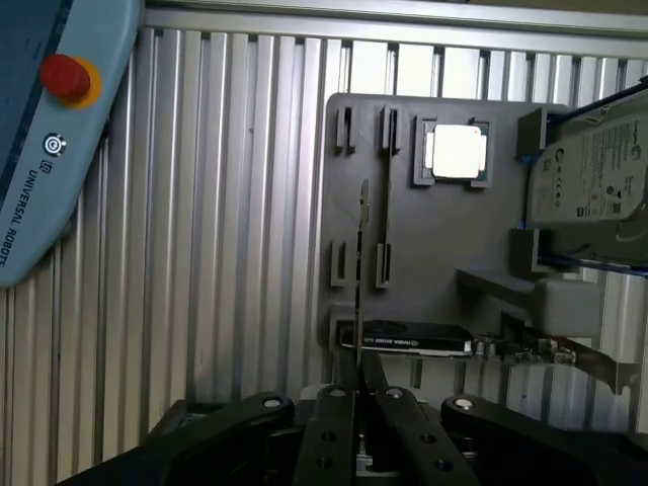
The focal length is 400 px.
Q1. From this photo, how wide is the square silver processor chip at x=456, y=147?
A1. Something like 50 mm.

